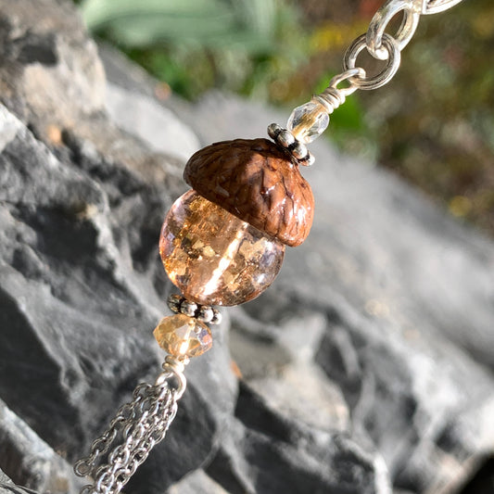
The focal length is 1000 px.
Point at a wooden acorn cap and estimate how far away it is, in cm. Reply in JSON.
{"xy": [255, 186], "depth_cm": 10.5}
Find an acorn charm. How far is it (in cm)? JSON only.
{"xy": [235, 221], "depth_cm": 10.8}
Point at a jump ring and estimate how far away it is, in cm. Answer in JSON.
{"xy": [384, 72], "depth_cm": 11.1}
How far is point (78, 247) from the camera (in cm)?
11.9
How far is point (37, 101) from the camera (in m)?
0.126
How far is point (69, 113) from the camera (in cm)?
13.0
